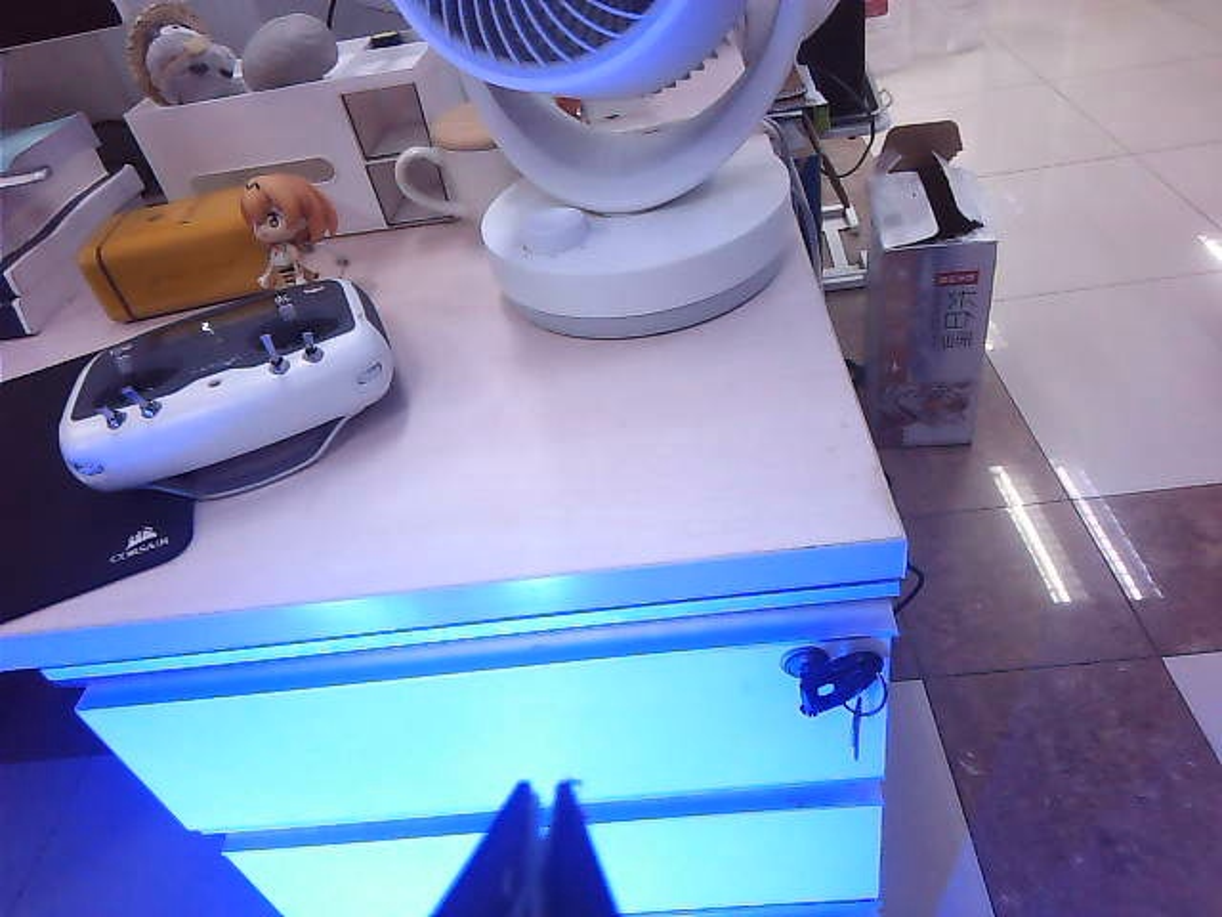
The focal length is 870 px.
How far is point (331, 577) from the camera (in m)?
0.412
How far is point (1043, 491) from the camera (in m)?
1.425
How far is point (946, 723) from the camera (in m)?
1.138
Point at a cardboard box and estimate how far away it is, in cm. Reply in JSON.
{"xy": [930, 237], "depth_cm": 133.1}
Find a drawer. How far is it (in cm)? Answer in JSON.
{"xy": [701, 721], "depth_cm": 45.8}
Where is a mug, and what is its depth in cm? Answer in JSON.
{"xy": [478, 176], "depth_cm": 64.7}
